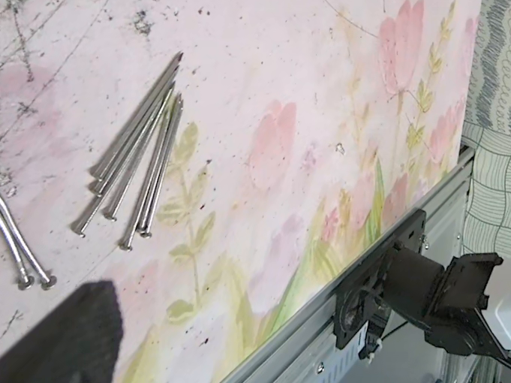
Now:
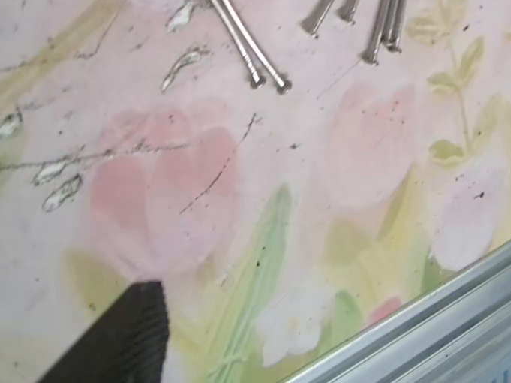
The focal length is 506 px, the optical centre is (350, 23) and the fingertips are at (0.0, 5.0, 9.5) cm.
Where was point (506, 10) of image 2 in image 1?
[233, 189]
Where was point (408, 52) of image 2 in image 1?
[156, 234]
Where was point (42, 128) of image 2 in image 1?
out of view
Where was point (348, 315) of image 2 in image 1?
out of view
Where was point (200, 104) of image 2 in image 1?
out of view
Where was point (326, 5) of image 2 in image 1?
[93, 208]
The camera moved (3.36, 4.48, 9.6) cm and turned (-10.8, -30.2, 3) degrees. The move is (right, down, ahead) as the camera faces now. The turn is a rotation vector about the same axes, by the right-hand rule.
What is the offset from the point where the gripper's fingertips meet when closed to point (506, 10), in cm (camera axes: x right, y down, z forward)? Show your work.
In image 1: (233, 189)
Lens distortion: small, but non-square pixels can throw off triangulation
Depth: about 26.4 cm
Right of the camera = (x - centre x) * depth / focal length = (506 - 350) * 26.4 / 506 = 8.1 cm
Down from the camera = (y - centre y) * depth / focal length = (10 - 23) * 26.4 / 506 = -0.7 cm
From the fingertips = (right, down, depth) - fingertips = (8.1, -0.7, 26.4) - (0.0, 5.0, 9.5) = (8.1, -5.7, 16.9) cm
Between the fingers? no
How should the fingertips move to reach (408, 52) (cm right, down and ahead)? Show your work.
In image 1: (156, 234)
Lens distortion: small, but non-square pixels can throw off triangulation
Depth: about 23.8 cm
Right of the camera = (x - centre x) * depth / focal length = (408 - 350) * 23.8 / 506 = 2.7 cm
Down from the camera = (y - centre y) * depth / focal length = (52 - 23) * 23.8 / 506 = 1.4 cm
From the fingertips = (right, down, depth) - fingertips = (2.7, 1.4, 23.8) - (0.0, 5.0, 9.5) = (2.7, -3.6, 14.3) cm
Between the fingers? no
